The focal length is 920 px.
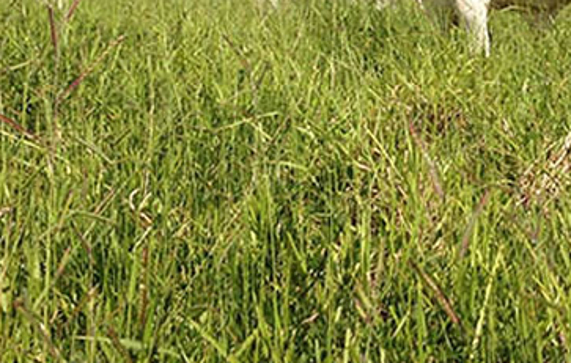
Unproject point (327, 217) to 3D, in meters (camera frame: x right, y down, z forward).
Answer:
(0.13, 0.10, 2.69)

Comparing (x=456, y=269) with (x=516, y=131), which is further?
(x=516, y=131)

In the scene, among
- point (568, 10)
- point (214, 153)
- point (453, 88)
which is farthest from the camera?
point (568, 10)

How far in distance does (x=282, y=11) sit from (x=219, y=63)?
2176mm

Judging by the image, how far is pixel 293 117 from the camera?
3.28 meters

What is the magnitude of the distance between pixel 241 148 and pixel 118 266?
2.89ft

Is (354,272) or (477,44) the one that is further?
(477,44)

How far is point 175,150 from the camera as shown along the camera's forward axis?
9.91 feet

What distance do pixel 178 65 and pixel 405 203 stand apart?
195 centimetres

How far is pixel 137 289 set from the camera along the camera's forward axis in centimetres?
226

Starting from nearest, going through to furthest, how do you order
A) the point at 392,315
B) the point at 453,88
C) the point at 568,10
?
the point at 392,315
the point at 453,88
the point at 568,10

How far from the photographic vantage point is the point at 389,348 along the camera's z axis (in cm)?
202

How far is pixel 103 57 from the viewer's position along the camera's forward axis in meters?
3.72

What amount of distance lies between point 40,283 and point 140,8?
138 inches

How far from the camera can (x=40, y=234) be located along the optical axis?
2.12 metres

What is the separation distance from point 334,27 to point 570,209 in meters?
3.14

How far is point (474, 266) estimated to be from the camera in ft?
7.15

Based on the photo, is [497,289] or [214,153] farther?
[214,153]

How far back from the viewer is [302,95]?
3.68 metres

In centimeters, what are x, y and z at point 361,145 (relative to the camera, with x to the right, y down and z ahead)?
(26, -12, 310)

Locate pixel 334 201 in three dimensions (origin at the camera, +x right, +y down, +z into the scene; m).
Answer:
(0.15, 0.06, 2.78)

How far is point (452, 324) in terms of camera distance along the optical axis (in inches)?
82.8

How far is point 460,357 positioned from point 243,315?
0.50 metres
